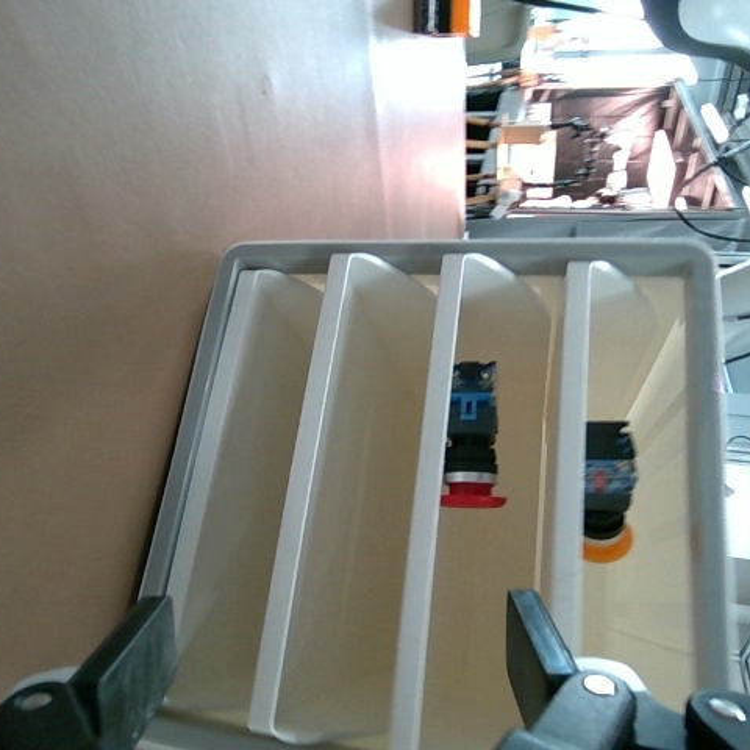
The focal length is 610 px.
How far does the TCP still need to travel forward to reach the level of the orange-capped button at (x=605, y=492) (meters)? Approximately 0.140 meters.
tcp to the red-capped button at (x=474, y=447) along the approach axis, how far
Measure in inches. Approximately 6.3 inches.
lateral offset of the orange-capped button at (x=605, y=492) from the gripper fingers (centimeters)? 12.3 centimeters to the right.
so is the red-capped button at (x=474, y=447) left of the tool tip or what No.
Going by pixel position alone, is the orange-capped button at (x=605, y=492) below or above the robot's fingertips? Above.
